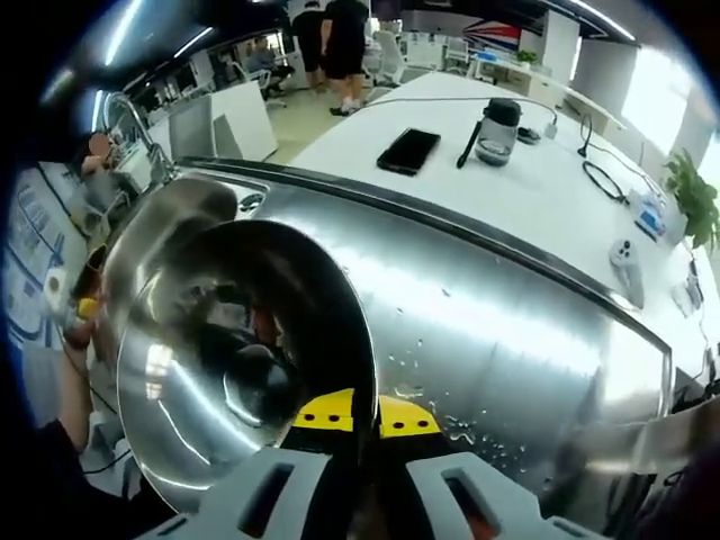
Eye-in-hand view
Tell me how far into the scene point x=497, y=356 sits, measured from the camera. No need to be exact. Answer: 17cm, roughly.
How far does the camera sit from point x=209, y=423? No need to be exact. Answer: Approximately 13cm.
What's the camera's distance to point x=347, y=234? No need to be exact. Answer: Roughly 25cm from the viewpoint.
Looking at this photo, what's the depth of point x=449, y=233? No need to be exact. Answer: Somewhere near 24cm.
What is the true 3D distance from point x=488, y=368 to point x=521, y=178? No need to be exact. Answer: Looks like 38cm.
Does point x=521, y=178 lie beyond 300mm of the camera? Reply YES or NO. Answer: YES
